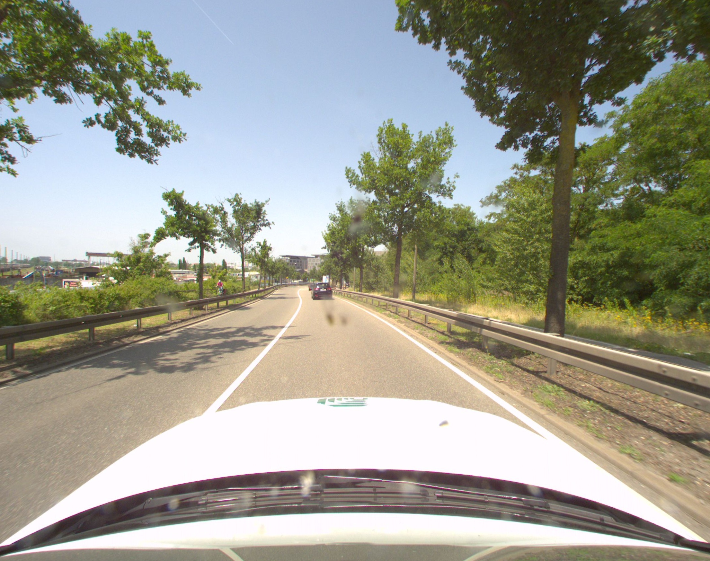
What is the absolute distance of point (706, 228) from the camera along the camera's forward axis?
9.77 metres

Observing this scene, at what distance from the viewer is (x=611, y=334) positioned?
832 centimetres

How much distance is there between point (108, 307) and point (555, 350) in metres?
16.5

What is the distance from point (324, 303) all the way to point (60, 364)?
17627 millimetres

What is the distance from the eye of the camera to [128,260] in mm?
21097

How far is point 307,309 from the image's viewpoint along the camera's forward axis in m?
17.6

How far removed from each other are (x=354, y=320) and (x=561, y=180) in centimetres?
850

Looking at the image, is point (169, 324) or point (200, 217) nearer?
point (169, 324)

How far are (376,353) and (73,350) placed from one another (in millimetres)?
6507

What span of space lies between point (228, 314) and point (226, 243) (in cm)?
1342

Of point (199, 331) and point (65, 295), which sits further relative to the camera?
point (65, 295)

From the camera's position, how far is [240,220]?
2792 centimetres

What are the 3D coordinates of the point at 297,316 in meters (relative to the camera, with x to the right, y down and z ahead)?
(-2.65, 1.62, 14.04)

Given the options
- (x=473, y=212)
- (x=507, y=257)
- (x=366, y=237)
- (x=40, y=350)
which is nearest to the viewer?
(x=40, y=350)

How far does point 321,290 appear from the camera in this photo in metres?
27.2

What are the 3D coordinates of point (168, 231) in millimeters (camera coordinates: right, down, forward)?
(-9270, -2399, 14968)

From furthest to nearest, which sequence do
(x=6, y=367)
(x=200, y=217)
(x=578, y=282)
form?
(x=578, y=282), (x=200, y=217), (x=6, y=367)

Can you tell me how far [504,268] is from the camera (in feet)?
63.4

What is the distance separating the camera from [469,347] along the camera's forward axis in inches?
271

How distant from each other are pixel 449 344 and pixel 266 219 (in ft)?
86.2

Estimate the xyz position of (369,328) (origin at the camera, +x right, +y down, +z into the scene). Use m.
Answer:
(0.45, 1.56, 10.32)

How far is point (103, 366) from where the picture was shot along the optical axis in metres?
5.63

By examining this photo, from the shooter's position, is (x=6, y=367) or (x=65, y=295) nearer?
(x=6, y=367)
